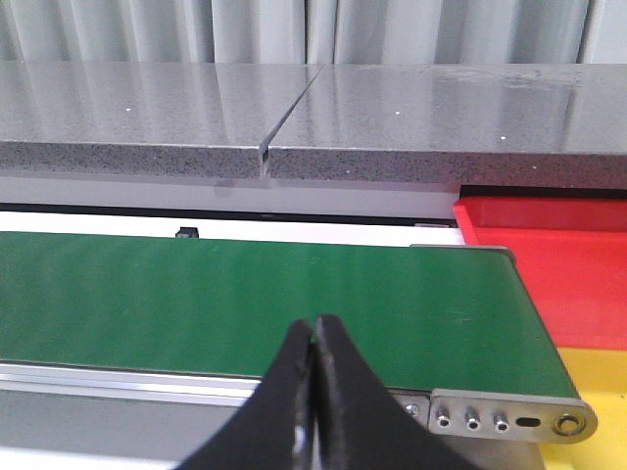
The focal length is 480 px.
In the eye-in-hand camera, how far vertically is the yellow tray seen at (598, 376) from the gripper's approach line, in centimetres? Count down as positive. Answer: +14.3
Camera distance of the yellow tray seen at (598, 376), in centimetres? Answer: 33.1
Looking at this frame, should the TCP go left to align with the red tray seen at (559, 263)? Answer: No.
